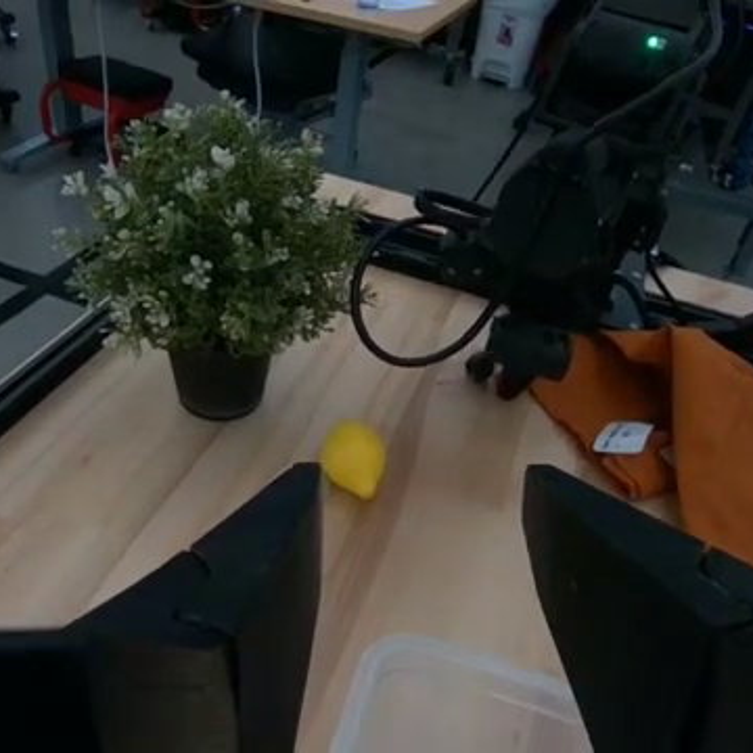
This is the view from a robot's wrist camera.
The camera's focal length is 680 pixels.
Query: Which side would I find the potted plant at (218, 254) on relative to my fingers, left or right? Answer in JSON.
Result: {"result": "left"}
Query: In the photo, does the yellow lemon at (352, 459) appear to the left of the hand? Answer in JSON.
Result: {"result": true}
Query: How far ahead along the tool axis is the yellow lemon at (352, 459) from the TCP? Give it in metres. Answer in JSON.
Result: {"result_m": 0.316}
